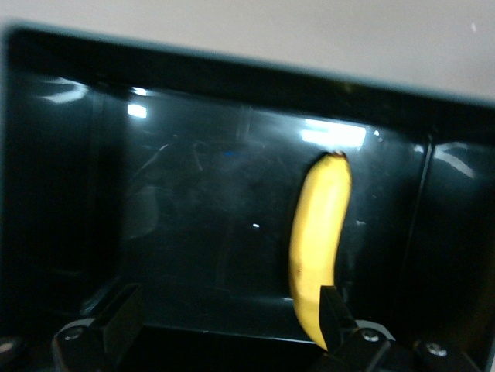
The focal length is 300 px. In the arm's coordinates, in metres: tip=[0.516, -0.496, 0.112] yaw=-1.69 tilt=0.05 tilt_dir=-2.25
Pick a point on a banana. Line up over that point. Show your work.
Banana: at (326, 193)
Where the gripper would land: (233, 242)
Error right in the image ≈ 0.076 m
Error up in the image ≈ 0.048 m
Image right, in the arm's axes = (cos(yaw), sin(yaw)) = (cos(-1.69), sin(-1.69)) = (-0.119, -0.993)
Image up, in the arm's axes = (-sin(yaw), cos(yaw)) = (0.993, -0.119)
Move = error right × image right + error up × image up = 0.076 × (-0.119, -0.993) + 0.048 × (0.993, -0.119) = (0.039, -0.081) m
Goal = tip + move = (0.516, -0.496) + (0.039, -0.081) = (0.555, -0.577) m
Length of the move = √(0.039² + (-0.081)²) = 0.090 m
Lined up already (within 0.02 m)? 0.090 ≥ 0.02, so no
